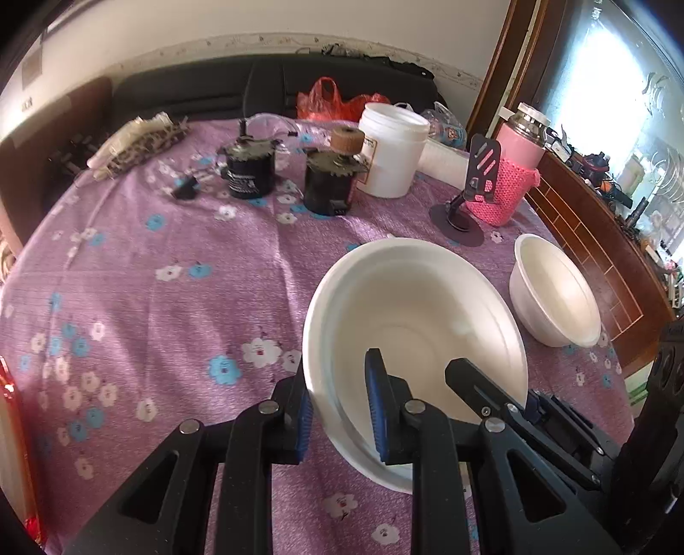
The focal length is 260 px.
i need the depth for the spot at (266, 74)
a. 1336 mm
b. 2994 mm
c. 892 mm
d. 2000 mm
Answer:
c
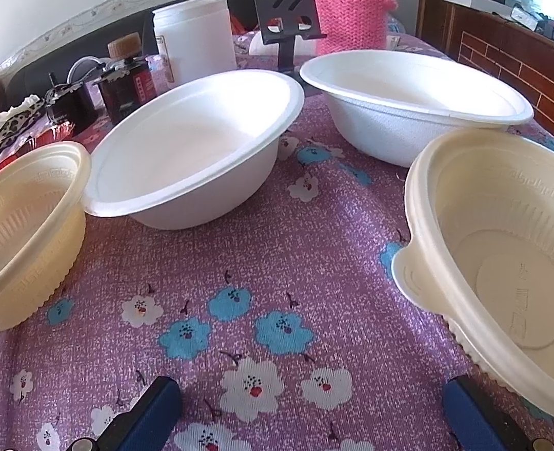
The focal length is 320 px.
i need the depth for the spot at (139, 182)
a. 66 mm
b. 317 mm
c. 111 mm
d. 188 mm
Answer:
d
